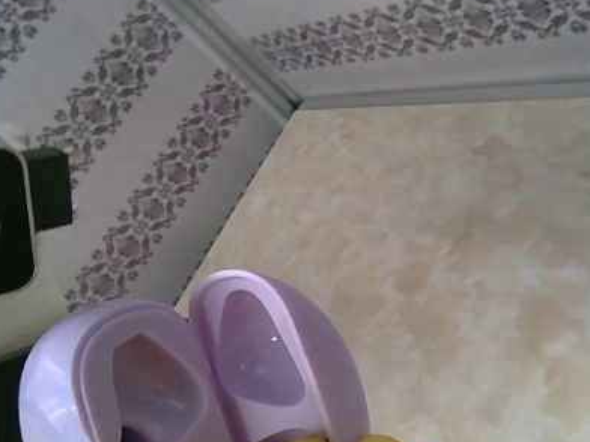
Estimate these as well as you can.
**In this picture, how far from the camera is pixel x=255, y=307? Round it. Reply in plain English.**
About 10 cm.

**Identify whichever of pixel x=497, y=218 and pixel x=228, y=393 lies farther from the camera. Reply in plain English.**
Pixel x=497, y=218 is farther.

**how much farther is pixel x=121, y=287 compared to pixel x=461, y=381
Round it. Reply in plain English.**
Something like 38 cm.

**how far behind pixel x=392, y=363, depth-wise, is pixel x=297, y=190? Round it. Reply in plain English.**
by 25 cm

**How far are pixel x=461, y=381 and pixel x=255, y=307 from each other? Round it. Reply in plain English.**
Best guess: 37 cm.

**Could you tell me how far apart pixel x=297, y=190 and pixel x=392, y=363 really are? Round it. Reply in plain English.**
About 30 cm apart.

